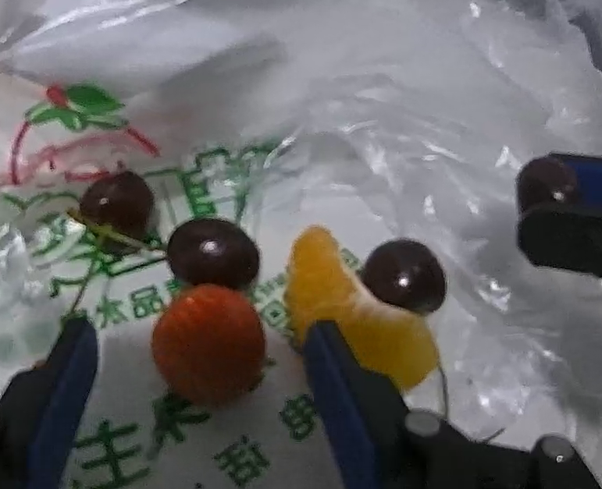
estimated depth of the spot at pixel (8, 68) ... 4.2 in
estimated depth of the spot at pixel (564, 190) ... 4.9 in
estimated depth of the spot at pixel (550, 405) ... 5.7 in
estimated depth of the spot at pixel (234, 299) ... 4.9 in
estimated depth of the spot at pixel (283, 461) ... 5.1 in
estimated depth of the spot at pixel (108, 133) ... 5.3 in
